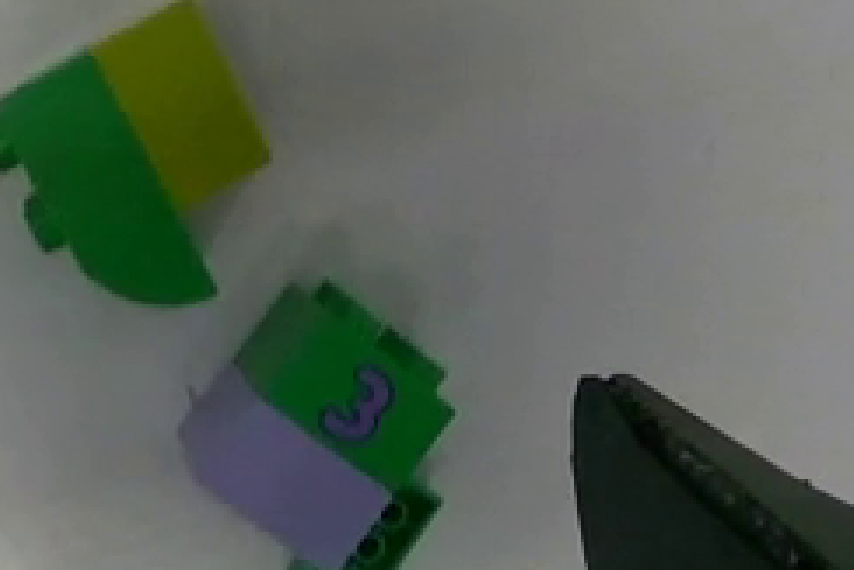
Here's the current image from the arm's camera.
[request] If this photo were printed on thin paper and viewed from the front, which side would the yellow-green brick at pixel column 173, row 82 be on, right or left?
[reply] left
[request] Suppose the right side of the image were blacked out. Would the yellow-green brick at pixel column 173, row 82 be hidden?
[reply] no
